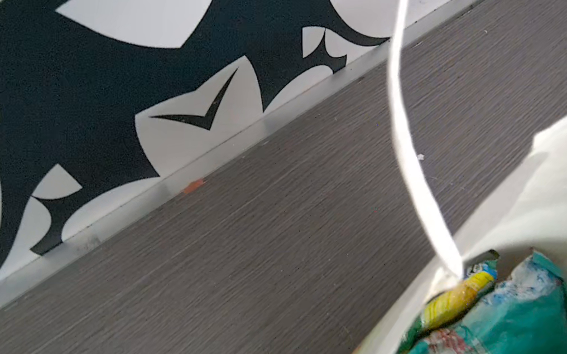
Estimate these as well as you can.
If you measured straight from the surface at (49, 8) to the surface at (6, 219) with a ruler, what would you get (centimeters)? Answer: 16.4
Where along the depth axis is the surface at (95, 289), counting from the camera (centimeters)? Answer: 32.5
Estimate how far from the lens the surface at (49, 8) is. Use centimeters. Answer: 22.8
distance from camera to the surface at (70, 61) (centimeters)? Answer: 25.5
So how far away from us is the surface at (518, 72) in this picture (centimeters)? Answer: 42.1
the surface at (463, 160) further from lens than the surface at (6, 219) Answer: Yes
